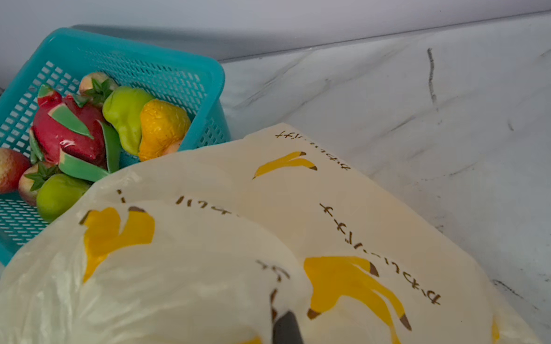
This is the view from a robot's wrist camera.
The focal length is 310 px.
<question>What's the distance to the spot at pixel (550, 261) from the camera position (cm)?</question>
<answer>26.3</answer>
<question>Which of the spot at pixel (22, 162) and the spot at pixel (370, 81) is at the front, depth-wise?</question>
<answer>spot at pixel (370, 81)</answer>
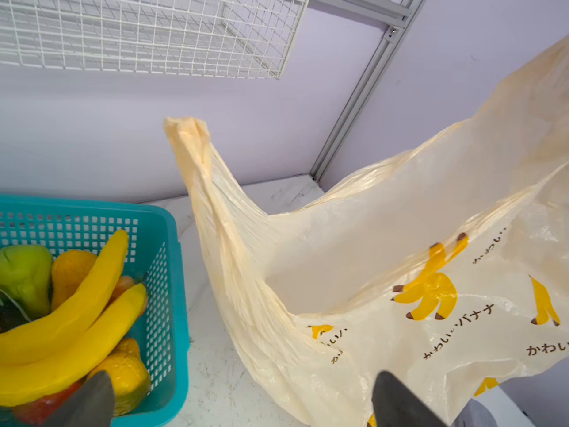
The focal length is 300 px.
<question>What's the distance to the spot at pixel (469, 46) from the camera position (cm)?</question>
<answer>60.9</answer>
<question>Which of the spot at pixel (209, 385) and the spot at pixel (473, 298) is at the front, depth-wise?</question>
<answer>spot at pixel (473, 298)</answer>
